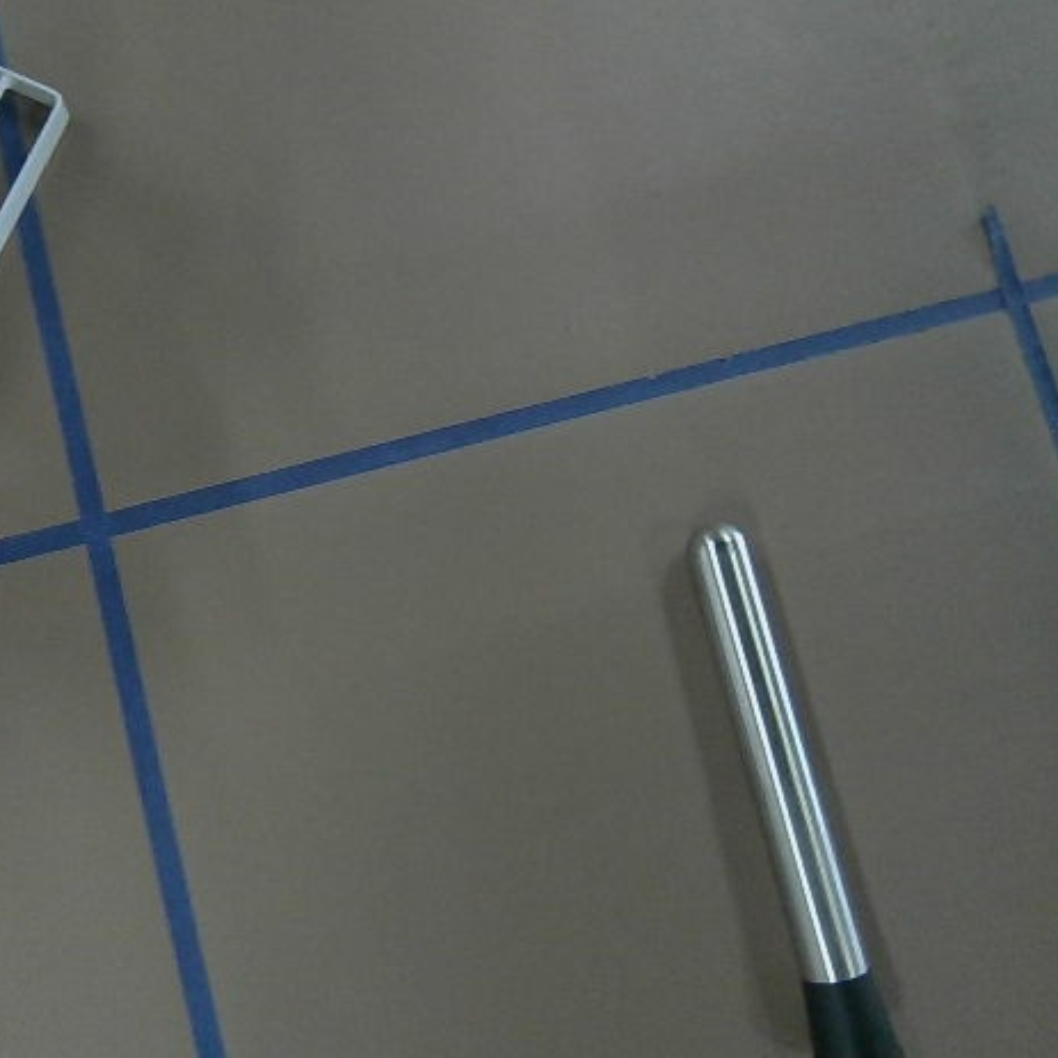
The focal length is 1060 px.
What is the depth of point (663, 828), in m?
0.420
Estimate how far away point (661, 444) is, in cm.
44.3
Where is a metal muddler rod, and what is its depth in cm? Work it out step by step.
Position in the image: (851, 1024)
Edges: (758, 807), (822, 788)
Span in the image = sqrt((822 - 758)**2 + (807 - 788)**2) = 67 px
Actual span ~ 2.5 cm
Distance from the camera = focal length * actual span / span in the image = 1060 * 2.5 / 67 = 39.6 cm
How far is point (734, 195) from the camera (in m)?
0.461
